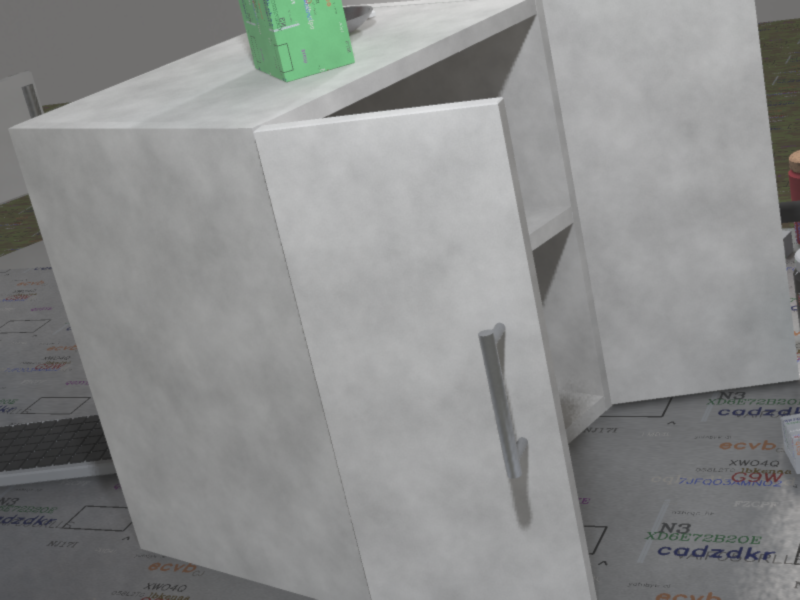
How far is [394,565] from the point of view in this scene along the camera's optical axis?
1131mm

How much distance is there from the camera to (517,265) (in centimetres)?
98.7

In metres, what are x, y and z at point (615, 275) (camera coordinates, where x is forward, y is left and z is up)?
(1.372, -0.207, 0.023)

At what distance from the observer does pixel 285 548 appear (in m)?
1.208

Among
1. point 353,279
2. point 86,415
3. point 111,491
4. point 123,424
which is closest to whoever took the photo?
point 353,279

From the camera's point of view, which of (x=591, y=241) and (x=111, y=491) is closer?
(x=591, y=241)

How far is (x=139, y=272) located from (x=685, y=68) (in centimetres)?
51.9

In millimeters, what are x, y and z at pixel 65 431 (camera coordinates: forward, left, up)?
(1610, 376, -148)

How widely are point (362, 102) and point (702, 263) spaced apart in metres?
0.378

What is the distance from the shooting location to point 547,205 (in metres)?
1.361

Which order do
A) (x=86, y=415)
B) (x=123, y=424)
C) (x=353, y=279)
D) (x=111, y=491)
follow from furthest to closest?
(x=86, y=415) > (x=111, y=491) > (x=123, y=424) > (x=353, y=279)

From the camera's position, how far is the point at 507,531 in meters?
1.081

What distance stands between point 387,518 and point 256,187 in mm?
279

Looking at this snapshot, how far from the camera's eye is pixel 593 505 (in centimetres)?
125.7

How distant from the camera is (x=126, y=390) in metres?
1.260

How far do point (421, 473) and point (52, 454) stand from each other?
0.617 m

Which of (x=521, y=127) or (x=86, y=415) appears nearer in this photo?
(x=521, y=127)

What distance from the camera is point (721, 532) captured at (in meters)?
1.176

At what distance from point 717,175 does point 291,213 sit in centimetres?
47.5

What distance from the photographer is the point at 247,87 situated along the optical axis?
3.810 ft

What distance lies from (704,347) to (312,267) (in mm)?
503

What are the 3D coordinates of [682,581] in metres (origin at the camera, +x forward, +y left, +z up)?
(1.123, -0.222, -0.221)

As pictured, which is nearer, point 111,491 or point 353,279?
point 353,279
